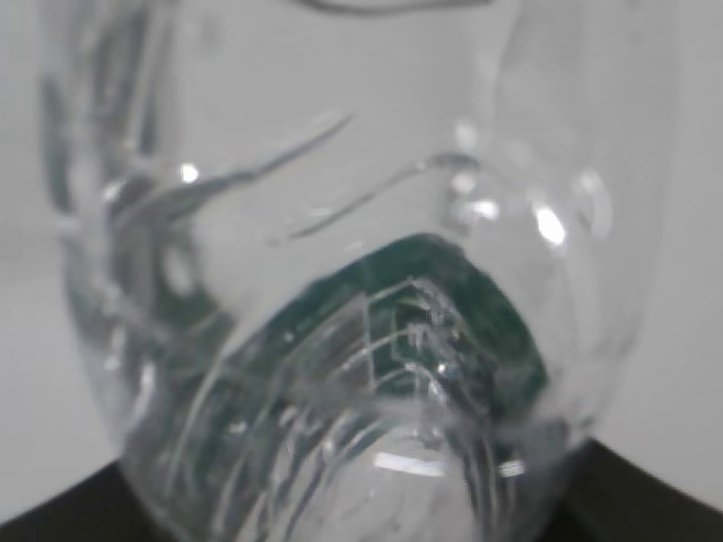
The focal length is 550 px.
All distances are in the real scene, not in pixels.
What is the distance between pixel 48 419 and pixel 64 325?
0.056 metres

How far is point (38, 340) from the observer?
0.279 metres

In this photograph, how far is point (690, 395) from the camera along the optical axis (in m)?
0.362

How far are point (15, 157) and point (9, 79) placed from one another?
0.033m

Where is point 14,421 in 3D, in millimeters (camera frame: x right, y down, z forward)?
(-179, 87, 285)

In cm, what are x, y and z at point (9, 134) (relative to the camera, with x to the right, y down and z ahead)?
(-14.8, -4.8, 23.4)

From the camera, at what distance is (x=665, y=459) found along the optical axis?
359 millimetres

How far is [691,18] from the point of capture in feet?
1.304

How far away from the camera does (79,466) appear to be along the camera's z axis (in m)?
0.326

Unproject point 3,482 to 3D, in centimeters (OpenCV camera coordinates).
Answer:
(-19.0, 12.2, 29.4)

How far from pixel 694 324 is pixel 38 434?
0.401m

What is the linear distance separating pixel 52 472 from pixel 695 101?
0.473 m

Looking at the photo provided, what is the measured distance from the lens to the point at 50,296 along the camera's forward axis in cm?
27.5

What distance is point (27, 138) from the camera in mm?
242

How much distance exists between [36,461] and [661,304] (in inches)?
15.39

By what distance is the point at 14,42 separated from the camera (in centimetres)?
22.2

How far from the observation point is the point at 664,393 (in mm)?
364

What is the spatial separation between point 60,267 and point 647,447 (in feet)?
1.190
